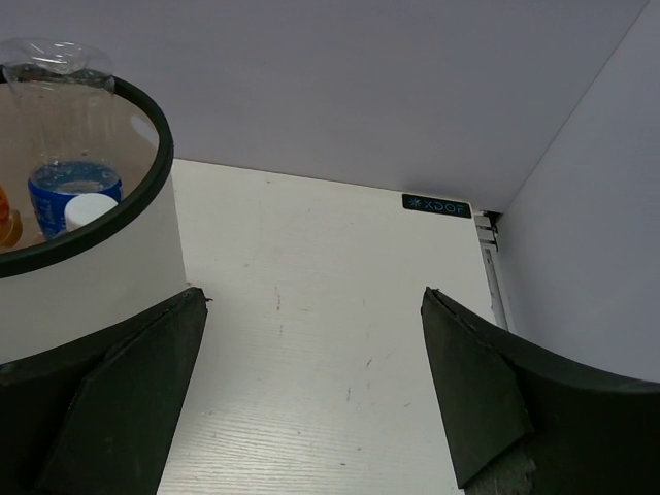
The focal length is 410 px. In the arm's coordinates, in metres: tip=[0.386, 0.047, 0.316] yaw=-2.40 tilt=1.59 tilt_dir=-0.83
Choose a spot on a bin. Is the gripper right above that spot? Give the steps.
Bin: at (94, 279)
Where the gripper would land: (285, 476)
Error right in the image ≈ -0.136 m
Error up in the image ≈ 0.072 m
Image right, in the arm's axes = (cos(yaw), sin(yaw)) = (cos(-2.40), sin(-2.40)) = (-0.737, -0.675)
Image up, in the arm's axes = (-sin(yaw), cos(yaw)) = (0.675, -0.737)
Move = error right × image right + error up × image up = -0.136 × (-0.737, -0.675) + 0.072 × (0.675, -0.737) = (0.149, 0.039) m
Target = tip + move = (0.386, 0.047) + (0.149, 0.039) = (0.535, 0.086) m
Length of the move = √(0.149² + 0.039²) = 0.154 m
Lined up (within 0.02 m)? 0.154 ≥ 0.02, so no
